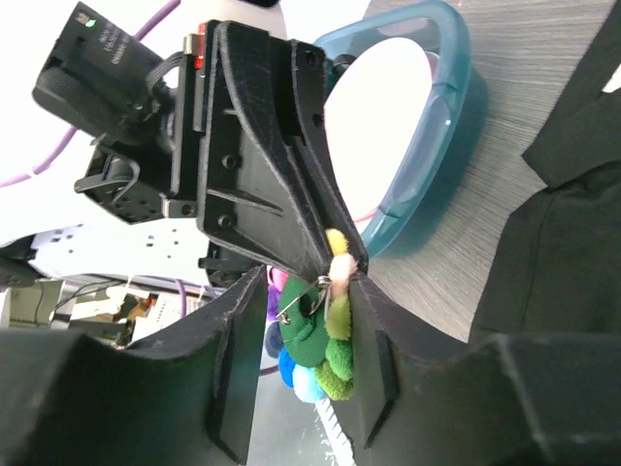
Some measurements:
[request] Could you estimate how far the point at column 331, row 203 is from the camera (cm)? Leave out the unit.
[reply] 16.3
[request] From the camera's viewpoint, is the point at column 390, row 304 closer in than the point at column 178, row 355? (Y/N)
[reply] N
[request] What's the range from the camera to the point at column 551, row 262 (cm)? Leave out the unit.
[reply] 24.2
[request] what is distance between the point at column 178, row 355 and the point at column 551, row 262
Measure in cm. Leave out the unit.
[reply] 25.3
